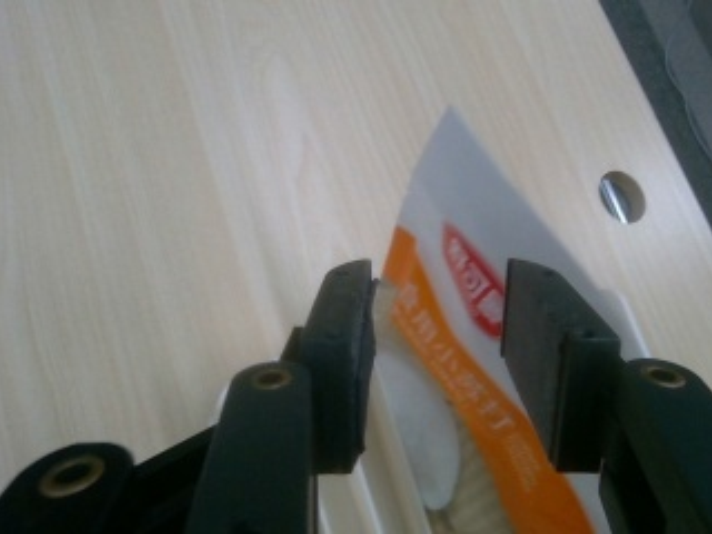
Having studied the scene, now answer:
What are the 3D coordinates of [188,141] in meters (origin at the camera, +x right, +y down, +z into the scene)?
(-0.111, -0.084, 0.332)

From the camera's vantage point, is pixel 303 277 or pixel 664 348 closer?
pixel 303 277

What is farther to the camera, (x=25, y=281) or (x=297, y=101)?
(x=297, y=101)

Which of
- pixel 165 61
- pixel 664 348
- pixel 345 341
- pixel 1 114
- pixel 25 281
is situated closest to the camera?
pixel 345 341

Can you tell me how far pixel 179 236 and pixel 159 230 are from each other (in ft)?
0.04

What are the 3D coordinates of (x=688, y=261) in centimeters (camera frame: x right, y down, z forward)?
(29.2, -0.5, 40.0)

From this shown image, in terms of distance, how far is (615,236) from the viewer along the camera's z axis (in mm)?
389

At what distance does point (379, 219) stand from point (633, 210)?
23.0 cm

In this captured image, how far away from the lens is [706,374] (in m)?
0.37

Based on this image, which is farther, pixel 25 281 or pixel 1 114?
pixel 1 114

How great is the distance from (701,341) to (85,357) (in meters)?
0.45

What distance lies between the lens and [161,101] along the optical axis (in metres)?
0.34

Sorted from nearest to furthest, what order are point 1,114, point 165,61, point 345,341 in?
point 345,341, point 1,114, point 165,61

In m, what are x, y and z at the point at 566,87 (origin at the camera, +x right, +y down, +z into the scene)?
(0.190, -0.162, 0.421)

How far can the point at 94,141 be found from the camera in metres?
0.32

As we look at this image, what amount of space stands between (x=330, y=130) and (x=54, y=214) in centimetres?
18.3

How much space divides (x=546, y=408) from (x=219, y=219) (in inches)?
10.88

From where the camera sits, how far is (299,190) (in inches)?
13.37

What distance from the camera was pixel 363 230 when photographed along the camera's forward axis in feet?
1.12

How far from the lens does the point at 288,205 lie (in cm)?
33.4

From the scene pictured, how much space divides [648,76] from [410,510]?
135.3 cm

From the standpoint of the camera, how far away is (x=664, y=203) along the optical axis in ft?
1.35

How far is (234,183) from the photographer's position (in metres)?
0.33
